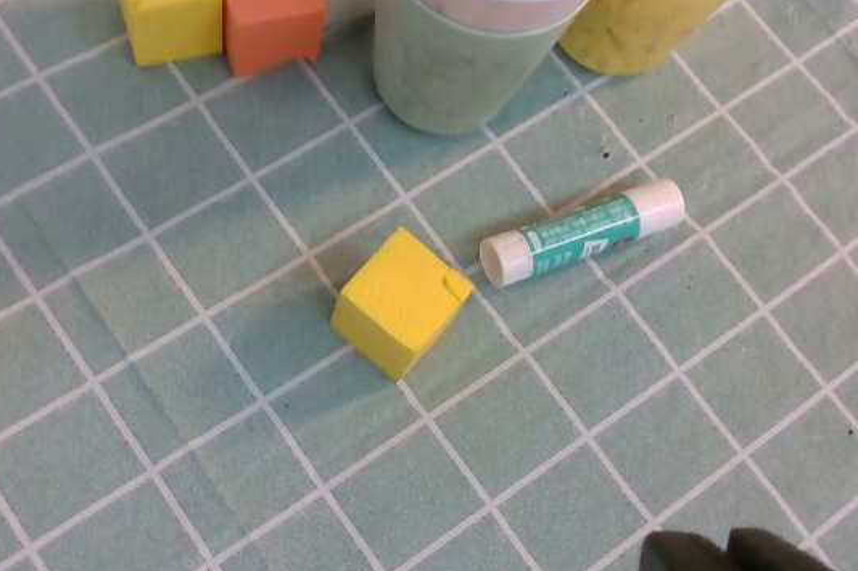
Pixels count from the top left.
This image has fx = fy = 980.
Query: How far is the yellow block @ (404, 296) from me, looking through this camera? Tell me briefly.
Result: The yellow block @ (404, 296) appears at a camera distance of 34.8 centimetres.
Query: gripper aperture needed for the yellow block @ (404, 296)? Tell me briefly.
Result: For the yellow block @ (404, 296), the width is 3.6 centimetres.
